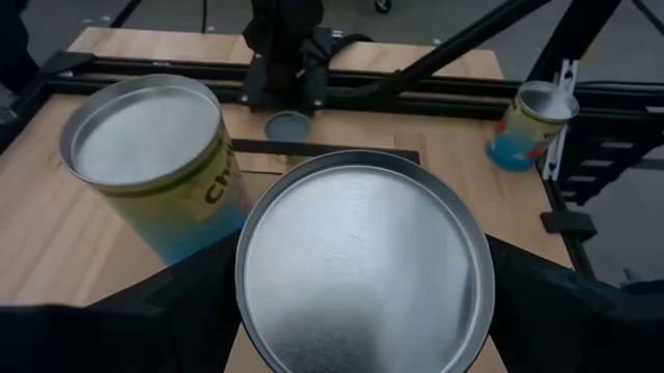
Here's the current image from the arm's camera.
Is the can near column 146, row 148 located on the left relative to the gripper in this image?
Yes
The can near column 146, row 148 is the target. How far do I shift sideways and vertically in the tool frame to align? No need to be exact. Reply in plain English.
The in-plane displacement from the gripper axis to the can near column 146, row 148 amounts to 9 cm to the left and 2 cm up.
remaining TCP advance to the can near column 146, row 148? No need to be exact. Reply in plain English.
Projected onto the approach axis, the distance from the fingertips to the can near column 146, row 148 comes to 5 cm.
